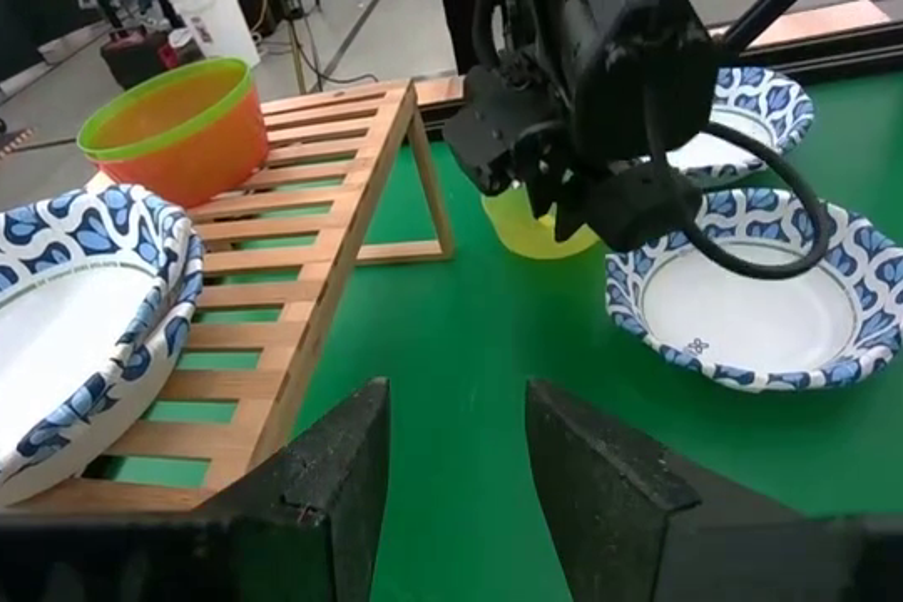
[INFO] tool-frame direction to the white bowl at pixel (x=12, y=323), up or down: down
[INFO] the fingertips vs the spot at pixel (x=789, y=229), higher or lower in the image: lower
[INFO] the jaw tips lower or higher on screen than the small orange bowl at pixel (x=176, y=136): lower
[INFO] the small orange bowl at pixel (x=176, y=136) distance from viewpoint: 30 cm
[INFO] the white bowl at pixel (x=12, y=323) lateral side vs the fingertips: left
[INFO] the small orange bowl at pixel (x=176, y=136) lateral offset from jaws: left by 14 cm
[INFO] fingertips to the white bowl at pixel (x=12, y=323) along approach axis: 16 cm
